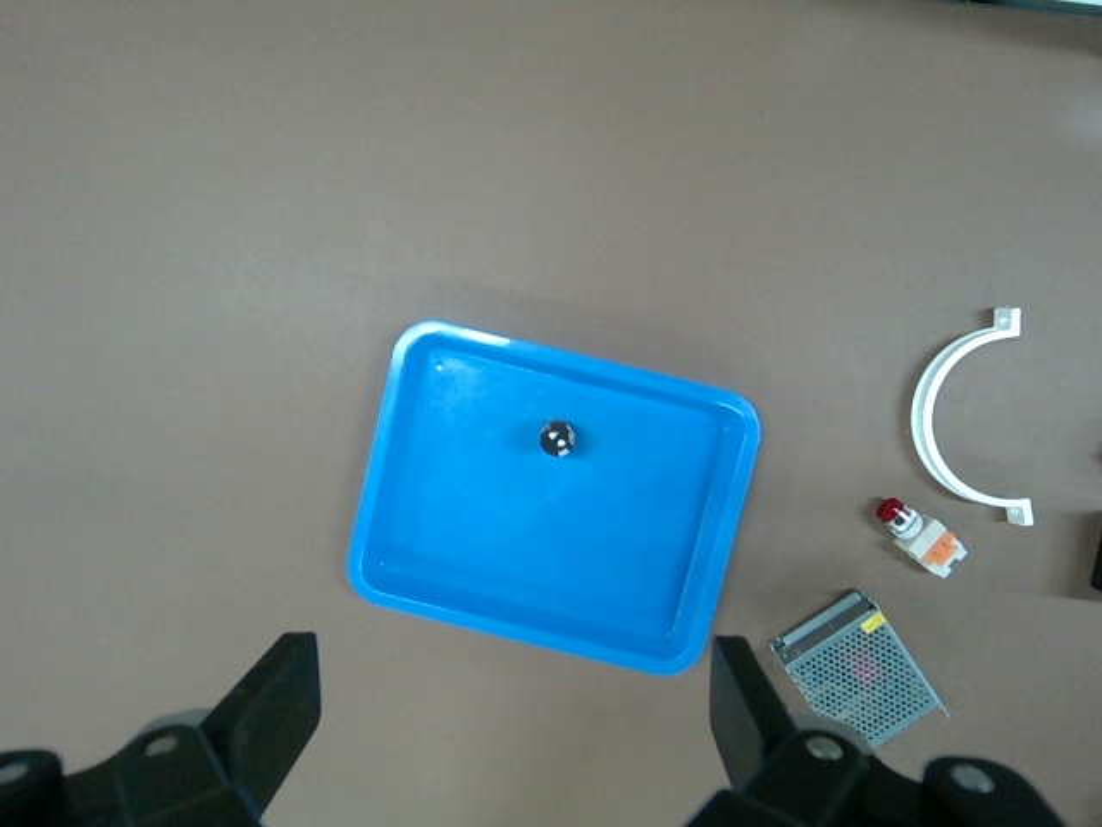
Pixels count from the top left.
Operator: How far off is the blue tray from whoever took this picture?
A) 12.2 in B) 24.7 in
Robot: B
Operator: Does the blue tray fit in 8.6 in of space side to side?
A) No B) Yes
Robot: A
